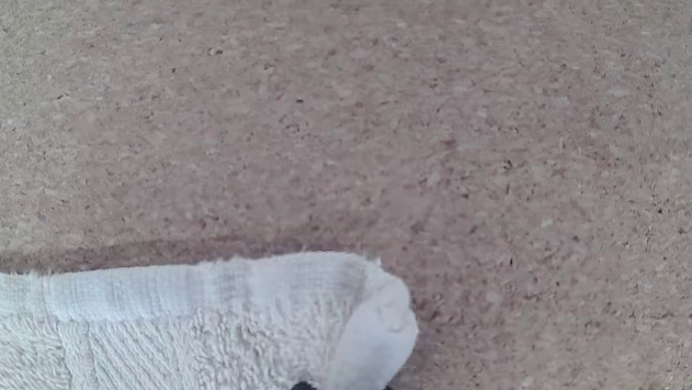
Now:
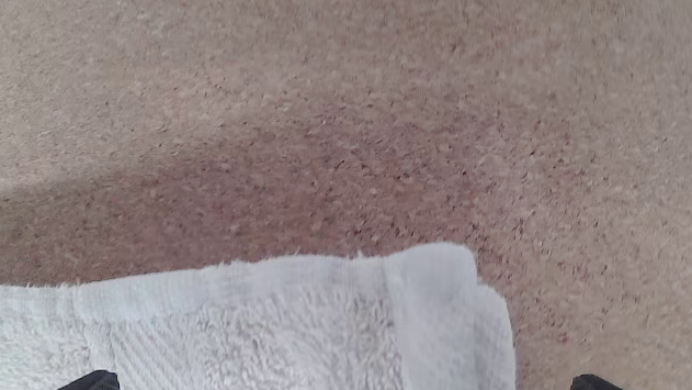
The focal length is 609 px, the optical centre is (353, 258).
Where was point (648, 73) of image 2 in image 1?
out of view
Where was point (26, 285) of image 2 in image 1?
out of view
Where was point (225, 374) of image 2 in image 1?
moved
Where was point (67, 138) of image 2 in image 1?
out of view
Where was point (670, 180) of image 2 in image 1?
out of view
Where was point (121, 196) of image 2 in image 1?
out of view
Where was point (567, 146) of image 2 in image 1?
out of view
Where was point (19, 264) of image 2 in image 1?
out of view
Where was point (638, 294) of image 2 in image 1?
out of view
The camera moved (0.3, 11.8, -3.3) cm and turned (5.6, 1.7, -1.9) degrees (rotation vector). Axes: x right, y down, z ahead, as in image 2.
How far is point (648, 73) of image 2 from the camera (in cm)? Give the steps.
In image 1: out of view, so can't triangulate
Depth ≈ 13.6 cm
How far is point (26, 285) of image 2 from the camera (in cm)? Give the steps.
In image 1: out of view, so can't triangulate
Depth ≈ 14.3 cm
